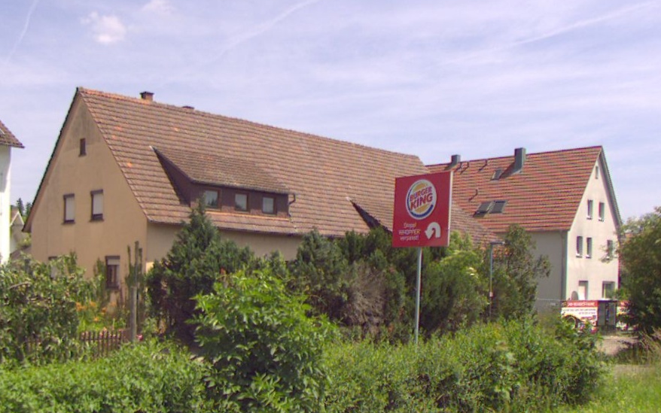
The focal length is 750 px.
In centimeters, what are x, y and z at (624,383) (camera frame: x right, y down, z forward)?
(480, 285, 1297)

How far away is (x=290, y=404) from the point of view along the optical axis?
6.50 meters

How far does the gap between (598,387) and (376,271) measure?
13.7m

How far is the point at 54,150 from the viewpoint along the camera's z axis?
1309 inches

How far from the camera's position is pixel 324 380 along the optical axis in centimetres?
713

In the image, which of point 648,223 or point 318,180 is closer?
point 648,223

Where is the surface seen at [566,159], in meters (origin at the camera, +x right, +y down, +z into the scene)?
(16.61, -3.05, 57.37)

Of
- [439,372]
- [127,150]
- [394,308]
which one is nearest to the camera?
[439,372]

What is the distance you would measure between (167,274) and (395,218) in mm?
15206

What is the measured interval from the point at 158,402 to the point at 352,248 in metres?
20.6

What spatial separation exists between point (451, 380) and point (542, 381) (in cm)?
179

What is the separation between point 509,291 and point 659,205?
5880 millimetres

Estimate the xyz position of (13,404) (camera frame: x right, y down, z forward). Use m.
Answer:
(-2.20, 1.31, 4.86)

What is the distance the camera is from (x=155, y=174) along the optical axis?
30328mm

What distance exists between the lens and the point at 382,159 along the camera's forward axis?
46380mm

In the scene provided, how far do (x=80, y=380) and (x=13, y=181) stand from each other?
20778 millimetres

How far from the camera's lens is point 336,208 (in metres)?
37.9

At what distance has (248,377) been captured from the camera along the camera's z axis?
6710 millimetres

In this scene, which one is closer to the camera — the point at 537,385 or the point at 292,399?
the point at 292,399

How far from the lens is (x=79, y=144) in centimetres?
3221

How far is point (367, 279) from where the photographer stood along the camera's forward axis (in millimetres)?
24905

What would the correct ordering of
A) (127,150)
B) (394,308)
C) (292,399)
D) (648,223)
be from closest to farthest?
(292,399), (394,308), (648,223), (127,150)
